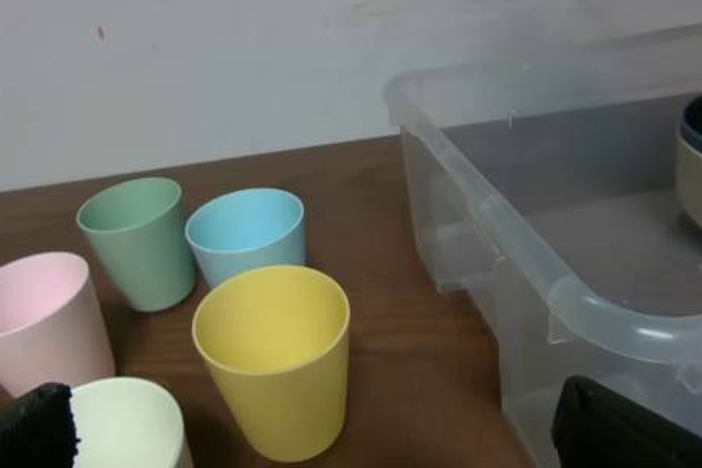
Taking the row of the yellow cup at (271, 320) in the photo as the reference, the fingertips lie below it.
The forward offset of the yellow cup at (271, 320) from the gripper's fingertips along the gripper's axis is 16 cm.
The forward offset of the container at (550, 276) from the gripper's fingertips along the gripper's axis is 7 cm.
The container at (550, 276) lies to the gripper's right.
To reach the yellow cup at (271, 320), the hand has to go left.
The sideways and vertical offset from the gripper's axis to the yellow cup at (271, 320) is 2 cm to the left and 10 cm down.
